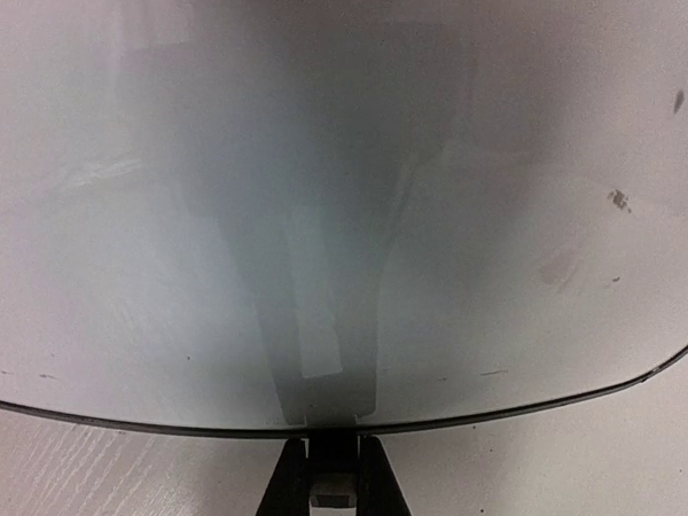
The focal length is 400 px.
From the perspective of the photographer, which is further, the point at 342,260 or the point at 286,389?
the point at 286,389

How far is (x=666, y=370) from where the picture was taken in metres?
0.131

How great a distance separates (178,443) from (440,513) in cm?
8.4

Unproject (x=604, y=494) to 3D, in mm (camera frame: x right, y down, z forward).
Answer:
(103, 93, 112)

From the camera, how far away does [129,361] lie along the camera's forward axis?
0.080 m

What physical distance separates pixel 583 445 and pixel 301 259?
0.428 ft

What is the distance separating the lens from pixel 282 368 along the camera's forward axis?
0.083 meters

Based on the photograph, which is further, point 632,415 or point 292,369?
point 632,415

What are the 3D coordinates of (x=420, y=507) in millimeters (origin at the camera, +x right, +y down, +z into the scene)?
(24, 78, 106)

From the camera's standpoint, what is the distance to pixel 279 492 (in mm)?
70

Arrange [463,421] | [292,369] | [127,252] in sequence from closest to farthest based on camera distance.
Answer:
[127,252] → [292,369] → [463,421]

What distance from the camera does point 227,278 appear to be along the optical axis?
0.217 ft

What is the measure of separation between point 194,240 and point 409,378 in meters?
0.060

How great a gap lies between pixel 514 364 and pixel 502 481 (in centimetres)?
5.3

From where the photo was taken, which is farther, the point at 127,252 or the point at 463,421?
the point at 463,421

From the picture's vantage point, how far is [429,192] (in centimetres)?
5.9

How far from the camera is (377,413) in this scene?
10.1 centimetres

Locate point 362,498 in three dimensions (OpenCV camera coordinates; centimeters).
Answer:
(0.4, 5.0, 7.2)

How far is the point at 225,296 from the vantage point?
69 mm

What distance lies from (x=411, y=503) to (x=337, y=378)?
56 mm

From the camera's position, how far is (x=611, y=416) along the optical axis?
0.122 m

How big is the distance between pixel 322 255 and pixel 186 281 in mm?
25

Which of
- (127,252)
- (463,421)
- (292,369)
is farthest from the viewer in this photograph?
(463,421)
